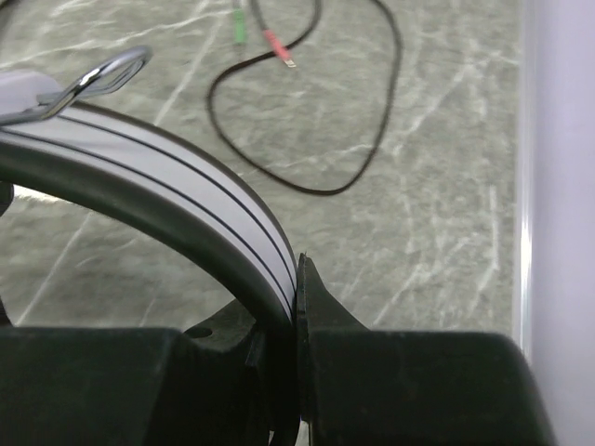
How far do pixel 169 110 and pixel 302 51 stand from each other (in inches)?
5.76

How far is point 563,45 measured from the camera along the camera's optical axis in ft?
1.64

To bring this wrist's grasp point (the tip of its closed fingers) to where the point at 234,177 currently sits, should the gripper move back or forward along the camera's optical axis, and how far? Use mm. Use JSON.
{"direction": "back", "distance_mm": 51}

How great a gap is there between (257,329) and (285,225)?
26.6 centimetres

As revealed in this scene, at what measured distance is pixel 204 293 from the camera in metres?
0.31

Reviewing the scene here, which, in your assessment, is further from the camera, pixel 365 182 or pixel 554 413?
pixel 554 413

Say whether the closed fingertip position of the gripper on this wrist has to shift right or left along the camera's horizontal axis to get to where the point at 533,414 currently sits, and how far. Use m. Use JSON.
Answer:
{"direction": "right", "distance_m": 0.024}

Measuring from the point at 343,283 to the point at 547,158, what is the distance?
358mm

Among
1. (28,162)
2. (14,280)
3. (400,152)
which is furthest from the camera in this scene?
(400,152)

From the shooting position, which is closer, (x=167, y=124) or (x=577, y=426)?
(x=167, y=124)

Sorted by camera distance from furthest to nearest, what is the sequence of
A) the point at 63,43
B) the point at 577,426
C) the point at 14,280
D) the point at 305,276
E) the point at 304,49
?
the point at 577,426 > the point at 304,49 > the point at 63,43 > the point at 14,280 > the point at 305,276

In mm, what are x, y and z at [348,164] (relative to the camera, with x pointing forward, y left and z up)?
(373, -45, 57)

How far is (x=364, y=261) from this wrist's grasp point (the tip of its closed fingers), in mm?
232

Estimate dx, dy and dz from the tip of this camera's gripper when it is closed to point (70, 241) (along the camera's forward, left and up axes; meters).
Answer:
(0.131, 0.176, 0.003)

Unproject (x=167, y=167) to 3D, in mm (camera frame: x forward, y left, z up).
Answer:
(82, 31, 12)

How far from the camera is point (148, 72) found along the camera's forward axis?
31.2cm

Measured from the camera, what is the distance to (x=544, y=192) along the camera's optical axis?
0.49 meters

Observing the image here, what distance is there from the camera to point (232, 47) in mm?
341

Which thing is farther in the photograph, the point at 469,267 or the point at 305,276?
the point at 469,267

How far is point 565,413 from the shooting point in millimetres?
437

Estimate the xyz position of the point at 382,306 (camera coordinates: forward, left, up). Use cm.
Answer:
(37.3, -8.0, -8.7)

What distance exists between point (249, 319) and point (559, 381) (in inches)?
20.43

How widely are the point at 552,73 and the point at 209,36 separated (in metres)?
0.47

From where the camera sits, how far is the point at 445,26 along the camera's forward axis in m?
0.44

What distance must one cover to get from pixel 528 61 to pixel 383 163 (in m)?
0.29

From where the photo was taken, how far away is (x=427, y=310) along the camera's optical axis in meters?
0.39

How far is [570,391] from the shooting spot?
1.426ft
